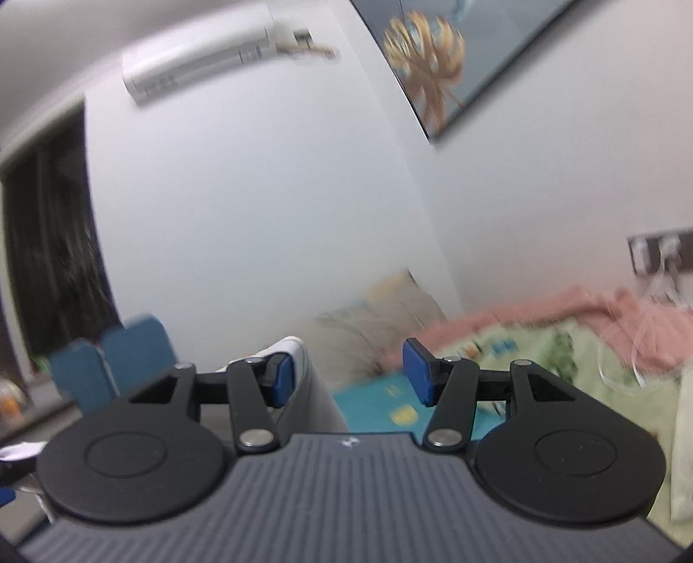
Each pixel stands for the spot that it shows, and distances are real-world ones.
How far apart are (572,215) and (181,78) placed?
1.72m

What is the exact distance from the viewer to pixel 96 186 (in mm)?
1181

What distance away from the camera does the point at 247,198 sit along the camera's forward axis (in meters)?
1.32

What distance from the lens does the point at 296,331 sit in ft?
3.99

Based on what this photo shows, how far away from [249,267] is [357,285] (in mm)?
459

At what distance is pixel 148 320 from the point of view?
47.01 inches

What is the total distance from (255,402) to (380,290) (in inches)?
49.31

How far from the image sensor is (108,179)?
1.20 meters

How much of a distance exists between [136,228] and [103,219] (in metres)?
0.21

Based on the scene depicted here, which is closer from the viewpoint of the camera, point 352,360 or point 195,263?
point 352,360

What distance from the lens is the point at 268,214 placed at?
1.33m

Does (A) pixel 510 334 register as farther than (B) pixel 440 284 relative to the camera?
No

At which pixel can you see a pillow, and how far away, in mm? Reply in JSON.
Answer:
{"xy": [390, 312], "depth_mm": 1197}

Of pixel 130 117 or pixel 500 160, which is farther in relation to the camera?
pixel 130 117

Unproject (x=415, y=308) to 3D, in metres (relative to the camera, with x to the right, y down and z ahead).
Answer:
(0.241, 0.155, 1.217)

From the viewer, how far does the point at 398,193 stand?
1435 mm

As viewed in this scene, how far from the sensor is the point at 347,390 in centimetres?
100.5

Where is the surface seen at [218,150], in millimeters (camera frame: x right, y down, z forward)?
(-609, -536, 1306)

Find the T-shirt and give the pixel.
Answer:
(313,398)
